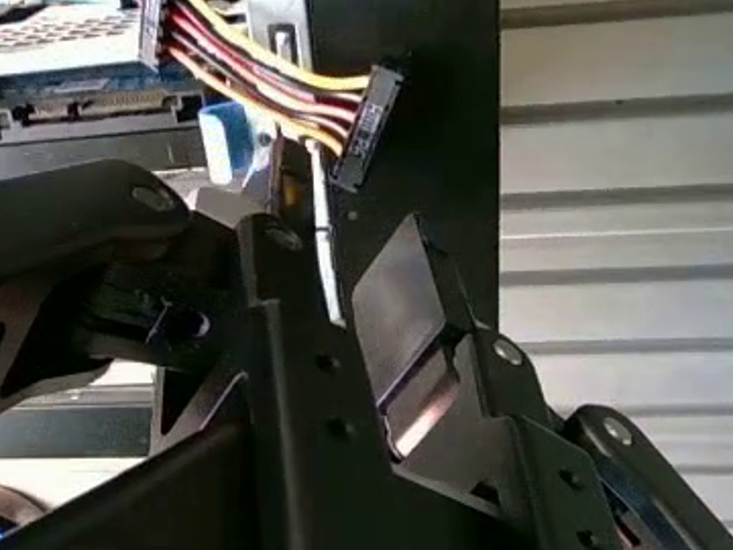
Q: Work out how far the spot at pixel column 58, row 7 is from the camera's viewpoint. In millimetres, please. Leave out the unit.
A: 240
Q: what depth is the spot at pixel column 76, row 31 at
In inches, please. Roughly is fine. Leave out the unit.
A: 8
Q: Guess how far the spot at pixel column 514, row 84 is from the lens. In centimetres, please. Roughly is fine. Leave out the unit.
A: 34
